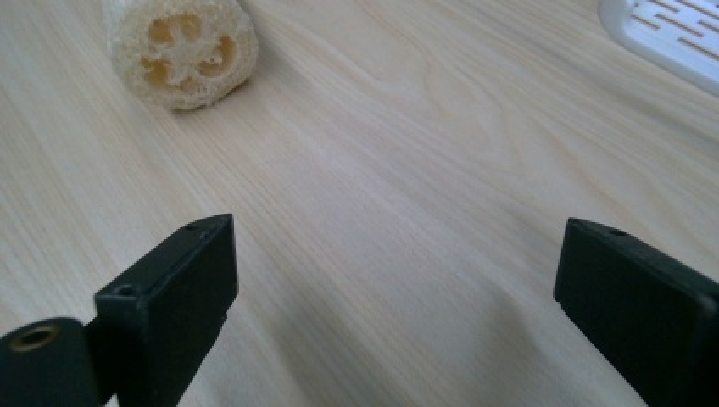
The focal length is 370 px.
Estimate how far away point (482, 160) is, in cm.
14.0
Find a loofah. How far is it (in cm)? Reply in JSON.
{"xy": [180, 41], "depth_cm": 12.7}
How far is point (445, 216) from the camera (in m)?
0.13
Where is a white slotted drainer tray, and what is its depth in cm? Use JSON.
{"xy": [665, 29], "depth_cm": 17.1}
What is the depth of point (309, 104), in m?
0.16
